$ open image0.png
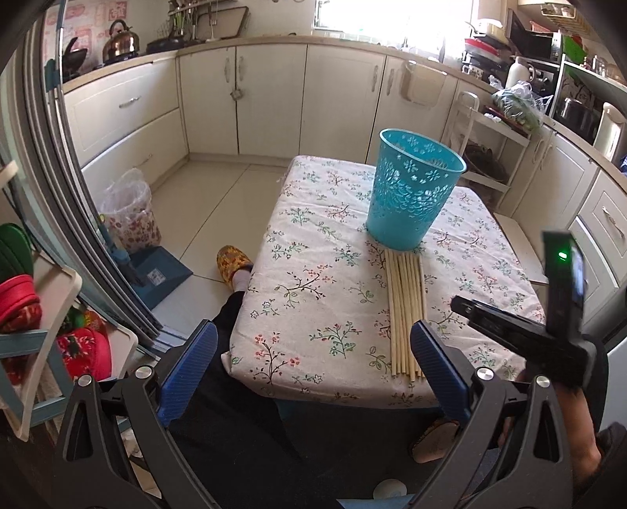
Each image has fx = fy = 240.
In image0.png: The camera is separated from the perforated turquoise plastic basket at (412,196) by 11.3 inches.
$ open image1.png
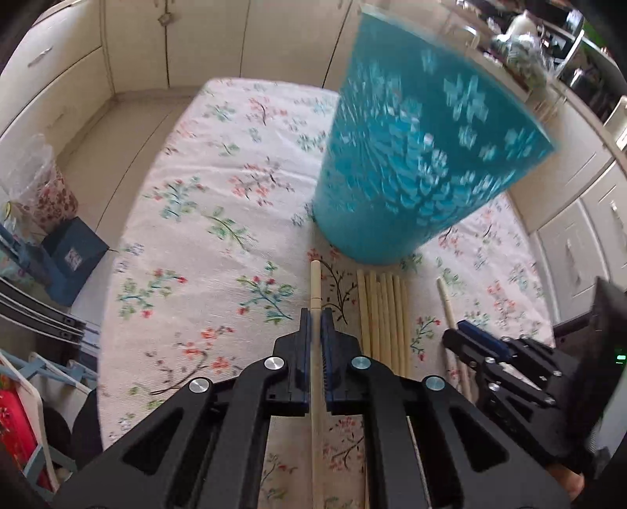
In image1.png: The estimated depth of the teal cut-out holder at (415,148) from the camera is 3.5 inches.
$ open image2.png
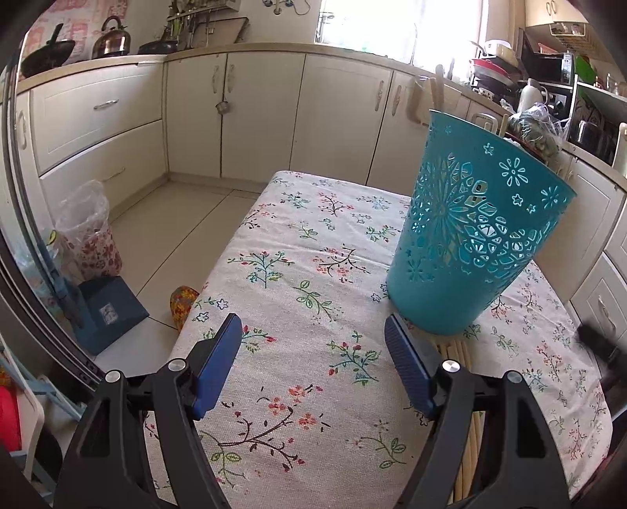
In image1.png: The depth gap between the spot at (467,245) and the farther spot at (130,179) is 16.0 inches.
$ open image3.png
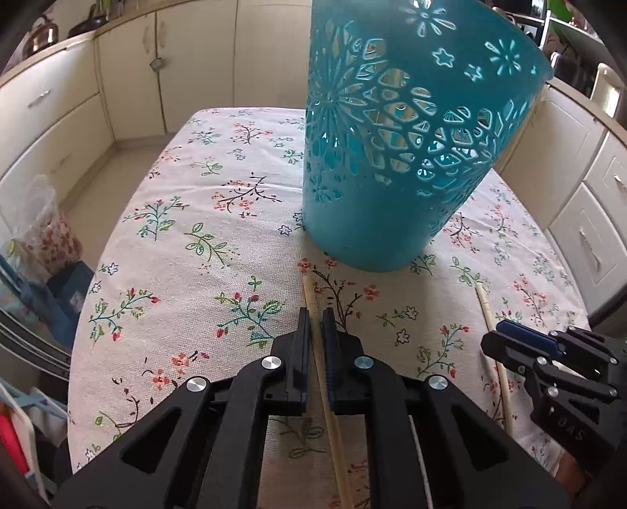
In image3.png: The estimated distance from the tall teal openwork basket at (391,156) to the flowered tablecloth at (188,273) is 5.1 inches.
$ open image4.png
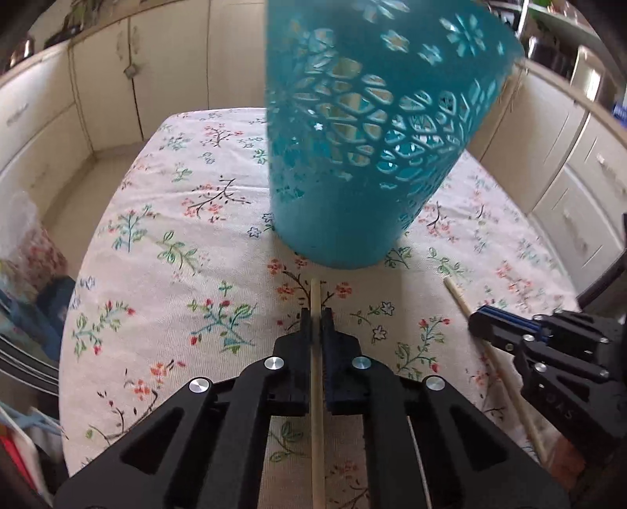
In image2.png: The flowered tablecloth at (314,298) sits 7.6 inches from the camera.
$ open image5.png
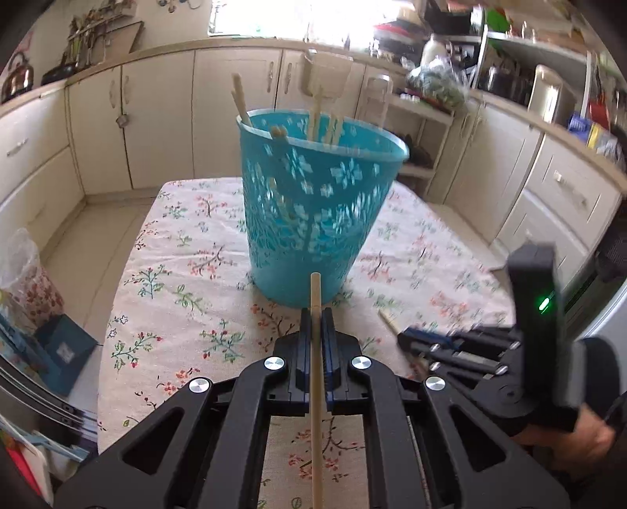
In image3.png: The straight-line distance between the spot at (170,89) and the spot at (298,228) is 43.7 inches.
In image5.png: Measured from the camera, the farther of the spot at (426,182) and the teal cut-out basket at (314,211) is the spot at (426,182).
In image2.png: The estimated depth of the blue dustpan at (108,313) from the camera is 20.6 inches.
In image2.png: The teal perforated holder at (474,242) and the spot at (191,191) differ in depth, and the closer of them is the teal perforated holder at (474,242).
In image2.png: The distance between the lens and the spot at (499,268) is 4.8 inches.
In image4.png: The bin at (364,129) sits 3.0 inches from the camera.
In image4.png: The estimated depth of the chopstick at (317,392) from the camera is 4.1 inches.
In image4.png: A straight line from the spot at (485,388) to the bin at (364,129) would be 6.6 inches long.
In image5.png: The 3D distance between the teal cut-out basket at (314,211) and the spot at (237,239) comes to 6.6 inches.
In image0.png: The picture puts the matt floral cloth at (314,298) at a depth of 11.4 inches.
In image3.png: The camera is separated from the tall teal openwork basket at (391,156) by 3.5 inches.
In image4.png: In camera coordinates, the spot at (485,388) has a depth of 4.3 inches.
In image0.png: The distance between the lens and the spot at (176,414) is 2.4 inches.
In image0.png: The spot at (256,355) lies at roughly 9.1 inches from the camera.
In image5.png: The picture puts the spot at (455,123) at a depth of 31.4 inches.
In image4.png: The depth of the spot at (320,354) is 4.6 inches.
